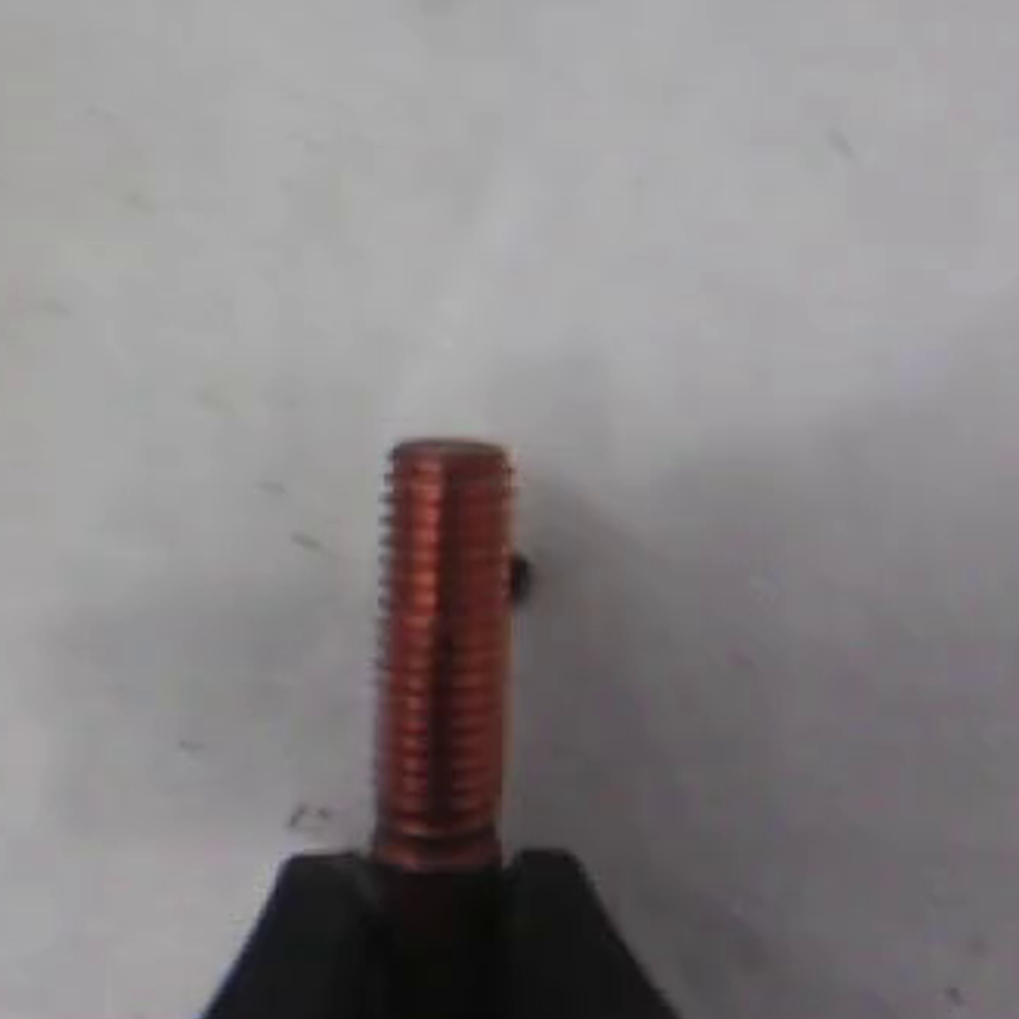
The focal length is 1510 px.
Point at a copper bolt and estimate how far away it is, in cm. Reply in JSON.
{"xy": [441, 630], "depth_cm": 10.0}
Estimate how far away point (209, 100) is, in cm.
11.6
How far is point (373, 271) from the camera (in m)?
0.118
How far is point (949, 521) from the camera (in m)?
0.120
